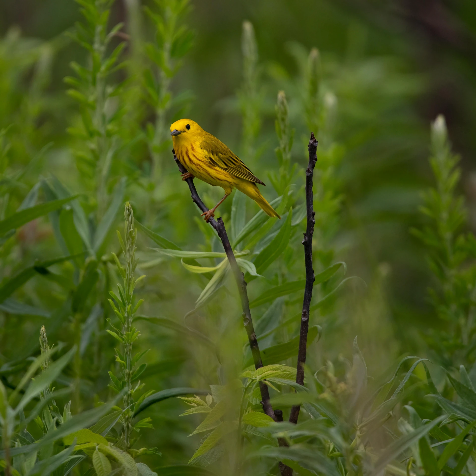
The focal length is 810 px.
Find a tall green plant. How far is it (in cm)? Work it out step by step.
Position in the image: (128, 337)
Edge pixels: (126, 203), (130, 449)
Apparent span = √((130 − 126)² + (449 − 203)²) = 246 px
True span ≈ 18.2 cm
Depth = focal length × true span / apparent span = 810 × 18.2 / 246 = 59.9 cm
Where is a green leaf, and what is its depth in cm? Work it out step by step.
Position in the image: (67, 427)
Edge pixels: (0, 457), (123, 394)
Apparent span = √((123 − 0)² + (457 − 394)²) = 138 px
True span ≈ 9.0 cm
Depth = focal length × true span / apparent span = 810 × 9.0 / 138 = 52.8 cm
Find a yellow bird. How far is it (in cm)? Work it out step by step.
Position in the image: (214, 163)
Edge pixels: (170, 125), (280, 219)
Apparent span = √((280 − 170)² + (219 − 125)²) = 145 px
True span ≈ 12.8 cm
Depth = focal length × true span / apparent span = 810 × 12.8 / 145 = 71.5 cm
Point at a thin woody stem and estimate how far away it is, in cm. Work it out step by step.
Position in the image: (308, 273)
Edge pixels: (294, 422), (313, 132)
Apparent span = √((313 − 294)² + (422 − 132)²) = 291 px
True span ≈ 20.7 cm
Depth = focal length × true span / apparent span = 810 × 20.7 / 291 = 57.6 cm
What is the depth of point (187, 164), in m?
0.704
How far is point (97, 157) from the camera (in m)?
0.848
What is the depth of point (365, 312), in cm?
72.3
